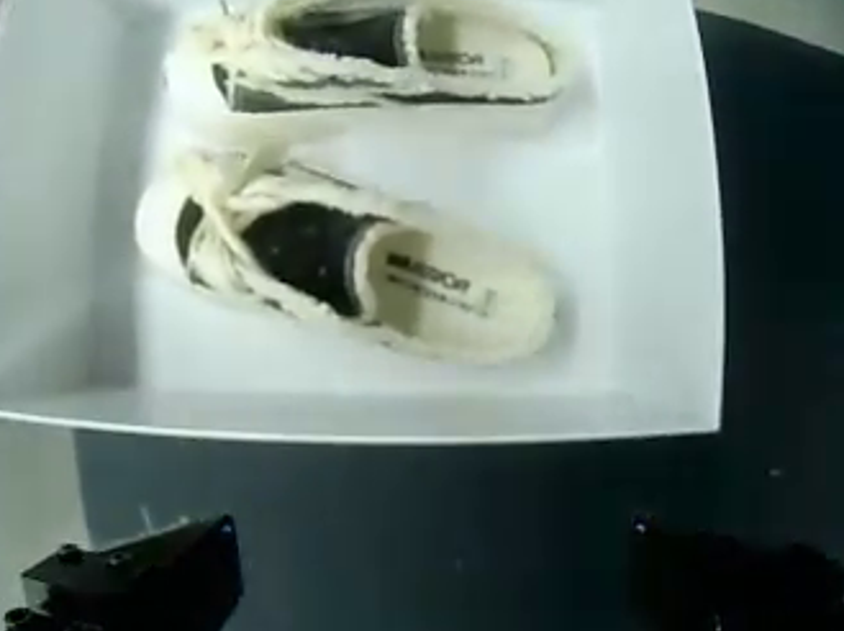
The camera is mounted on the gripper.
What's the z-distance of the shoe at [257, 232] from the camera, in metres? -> I'd estimate 0.270 m.
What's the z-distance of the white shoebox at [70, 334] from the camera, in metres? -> I'd estimate 0.312 m.
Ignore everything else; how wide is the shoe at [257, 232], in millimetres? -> I'd put it at 74 mm.
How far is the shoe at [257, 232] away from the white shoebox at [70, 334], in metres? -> 0.170 m or so.
